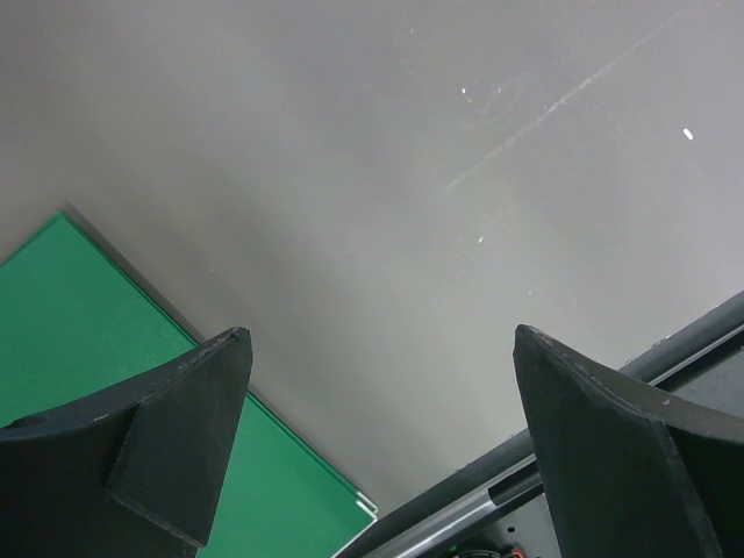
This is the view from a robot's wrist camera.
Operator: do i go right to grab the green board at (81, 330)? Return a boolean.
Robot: False
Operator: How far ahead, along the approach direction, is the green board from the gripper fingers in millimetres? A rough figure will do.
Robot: 80
